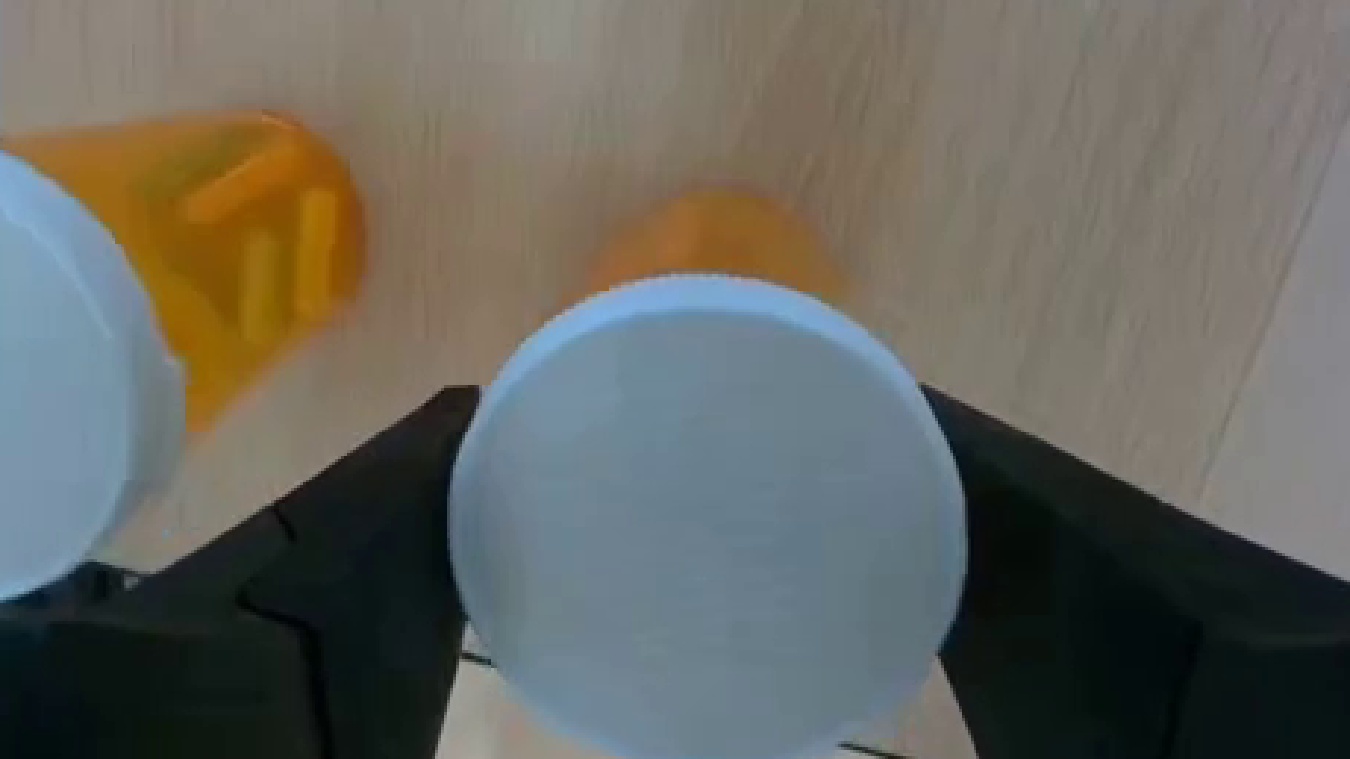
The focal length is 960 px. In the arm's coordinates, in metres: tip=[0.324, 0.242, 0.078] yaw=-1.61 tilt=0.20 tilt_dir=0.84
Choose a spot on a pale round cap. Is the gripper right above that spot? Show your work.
Pale round cap: at (707, 495)
Where the gripper would land: (682, 431)
Offset right in the image ≈ 0.004 m
Offset up in the image ≈ 0.005 m (measured in the arm's xy plane; from this camera angle, the point appears below the landing spot)
Image right, in the arm's axes = (cos(yaw), sin(yaw)) = (cos(-1.61), sin(-1.61)) = (-0.039, -0.999)
Image up, in the arm's axes = (-sin(yaw), cos(yaw)) = (0.999, -0.039)
Move = offset right · image right + offset up · image up = 0.004 · (-0.039, -0.999) + 0.005 · (0.999, -0.039) = (0.005, -0.004) m
New position = tip + move = (0.324, 0.242) + (0.005, -0.004) = (0.329, 0.238) m
Distance to move = √(0.005² + (-0.004)²) = 0.006 m
Lined up (within 0.02 m)? 0.006 < 0.02, so yes
